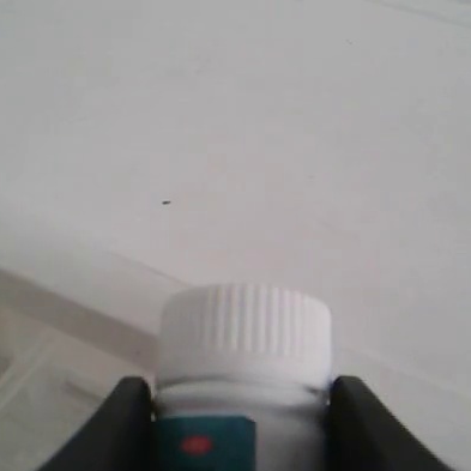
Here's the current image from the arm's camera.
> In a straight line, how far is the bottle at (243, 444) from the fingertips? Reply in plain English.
Straight-line range from the fingertips to the bottle at (243, 444): 2.5 centimeters.
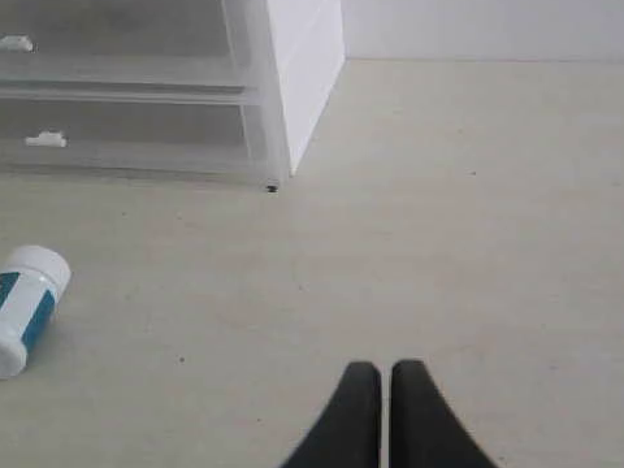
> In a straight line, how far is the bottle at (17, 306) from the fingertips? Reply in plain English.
Straight-line range from the fingertips to the bottle at (17, 306): 29.2 centimeters.
